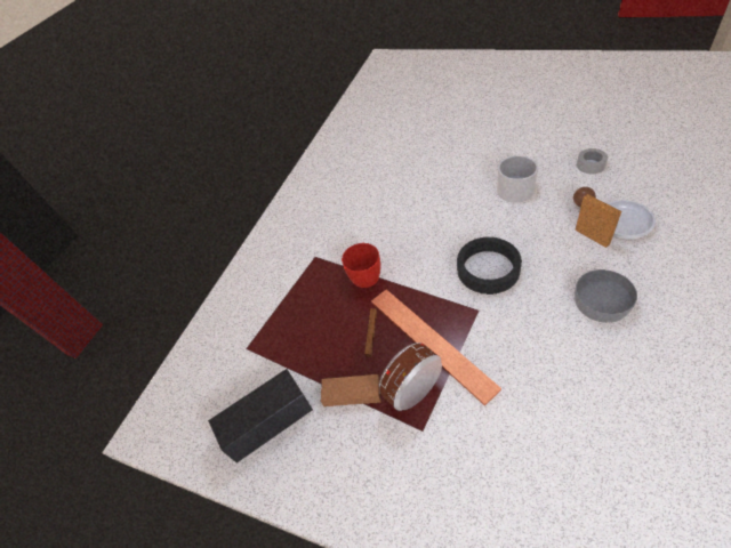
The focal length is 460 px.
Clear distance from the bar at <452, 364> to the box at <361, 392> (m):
0.075
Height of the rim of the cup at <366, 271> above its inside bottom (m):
0.047
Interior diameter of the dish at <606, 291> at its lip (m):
0.075
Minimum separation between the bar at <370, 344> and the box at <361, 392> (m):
0.037
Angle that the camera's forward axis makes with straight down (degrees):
40
